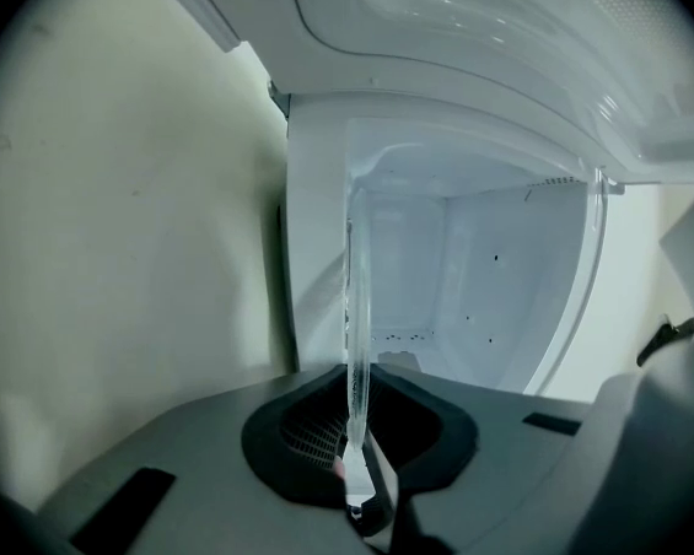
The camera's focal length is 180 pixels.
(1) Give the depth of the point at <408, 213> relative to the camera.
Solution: 11.0 inches
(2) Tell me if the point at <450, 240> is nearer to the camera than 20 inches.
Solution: yes
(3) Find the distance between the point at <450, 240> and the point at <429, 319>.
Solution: 6.4 inches
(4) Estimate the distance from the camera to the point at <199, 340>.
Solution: 2.7 inches
